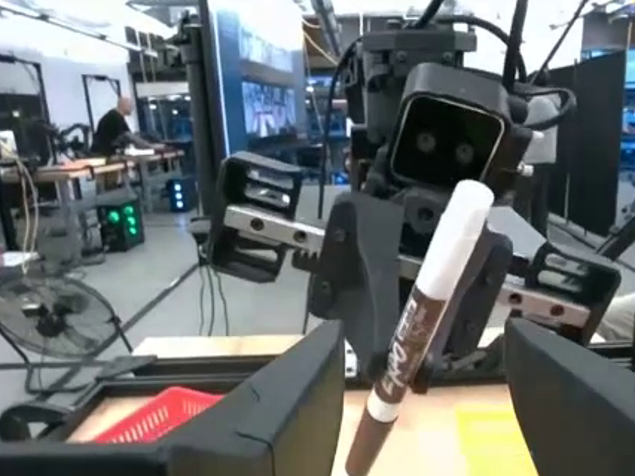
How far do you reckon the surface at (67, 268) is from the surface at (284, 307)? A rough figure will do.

approx. 214 centimetres

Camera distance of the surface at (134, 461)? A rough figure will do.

approx. 4 centimetres

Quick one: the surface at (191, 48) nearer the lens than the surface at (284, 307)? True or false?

true

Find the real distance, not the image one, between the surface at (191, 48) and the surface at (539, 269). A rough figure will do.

approx. 90 centimetres

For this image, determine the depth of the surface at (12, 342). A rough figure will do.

approx. 239 centimetres

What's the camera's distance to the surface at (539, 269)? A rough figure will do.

approx. 22 centimetres

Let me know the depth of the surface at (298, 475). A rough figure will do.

approx. 7 centimetres

